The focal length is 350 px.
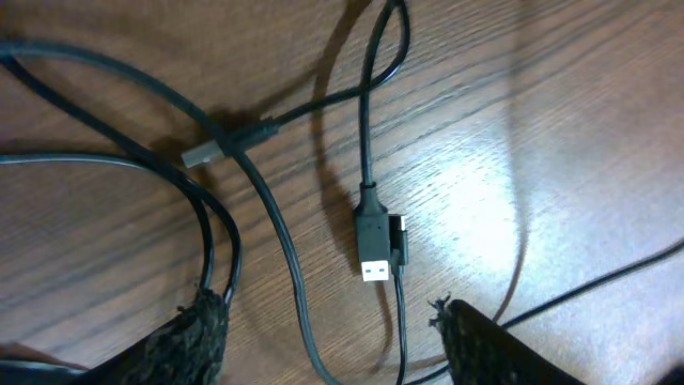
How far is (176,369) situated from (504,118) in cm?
17.0

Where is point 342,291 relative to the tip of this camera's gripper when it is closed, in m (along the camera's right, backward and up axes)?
(0.001, -0.066, -0.012)

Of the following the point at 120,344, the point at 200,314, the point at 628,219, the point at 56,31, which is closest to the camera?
the point at 200,314

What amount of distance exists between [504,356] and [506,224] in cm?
13.5

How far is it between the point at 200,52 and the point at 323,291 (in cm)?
10.8

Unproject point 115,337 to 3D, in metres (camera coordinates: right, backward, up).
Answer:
(-0.086, -0.129, -0.054)

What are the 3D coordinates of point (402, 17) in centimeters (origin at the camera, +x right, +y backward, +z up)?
(2.4, -14.0, 7.1)

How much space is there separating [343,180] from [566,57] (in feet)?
0.445

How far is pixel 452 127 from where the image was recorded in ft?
0.532

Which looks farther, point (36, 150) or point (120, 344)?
point (120, 344)

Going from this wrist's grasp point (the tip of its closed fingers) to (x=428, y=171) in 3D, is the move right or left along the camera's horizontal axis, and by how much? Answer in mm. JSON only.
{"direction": "right", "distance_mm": 41}

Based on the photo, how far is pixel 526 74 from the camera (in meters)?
0.171

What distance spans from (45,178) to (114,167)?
2.0cm

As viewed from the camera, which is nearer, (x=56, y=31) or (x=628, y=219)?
(x=56, y=31)

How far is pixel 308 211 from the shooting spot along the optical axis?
146 millimetres

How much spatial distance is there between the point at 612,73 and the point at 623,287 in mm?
153

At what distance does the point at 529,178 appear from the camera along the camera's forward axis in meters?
0.187

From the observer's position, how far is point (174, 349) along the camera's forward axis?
0.066 meters

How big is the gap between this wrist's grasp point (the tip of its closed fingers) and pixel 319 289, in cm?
6.2

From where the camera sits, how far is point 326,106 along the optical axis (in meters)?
0.138

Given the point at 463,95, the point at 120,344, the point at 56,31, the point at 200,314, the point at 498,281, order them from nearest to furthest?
1. the point at 200,314
2. the point at 56,31
3. the point at 120,344
4. the point at 463,95
5. the point at 498,281

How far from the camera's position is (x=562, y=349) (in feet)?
0.777

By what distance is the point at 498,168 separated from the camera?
0.583 ft

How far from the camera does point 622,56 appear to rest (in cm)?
19.2

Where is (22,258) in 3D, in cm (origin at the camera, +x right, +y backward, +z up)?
(-10.6, -11.3, -2.1)

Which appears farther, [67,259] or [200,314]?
[67,259]

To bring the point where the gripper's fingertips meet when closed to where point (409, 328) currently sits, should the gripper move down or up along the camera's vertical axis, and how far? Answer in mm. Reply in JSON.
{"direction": "down", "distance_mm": 37}
